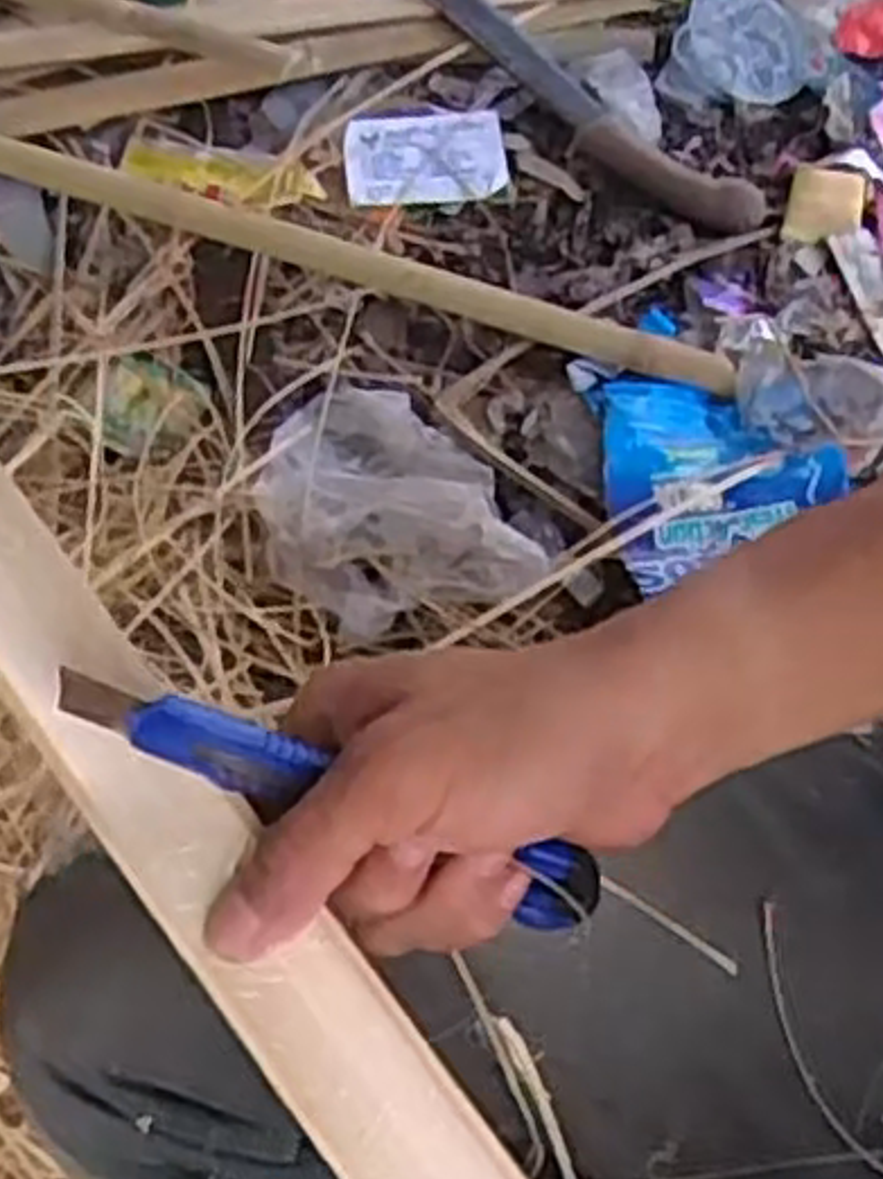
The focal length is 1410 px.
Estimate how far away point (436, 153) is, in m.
0.97
